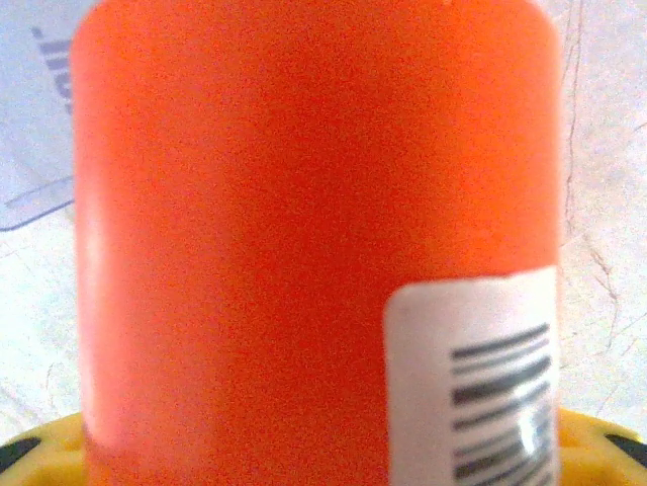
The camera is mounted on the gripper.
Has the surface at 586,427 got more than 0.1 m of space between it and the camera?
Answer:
Nope.
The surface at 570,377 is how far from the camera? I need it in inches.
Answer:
4.7 in from the camera.
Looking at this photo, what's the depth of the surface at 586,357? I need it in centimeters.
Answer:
11.5 cm.
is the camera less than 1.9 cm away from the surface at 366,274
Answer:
Nope.
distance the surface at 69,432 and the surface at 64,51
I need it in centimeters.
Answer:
My estimate is 9.0 cm.
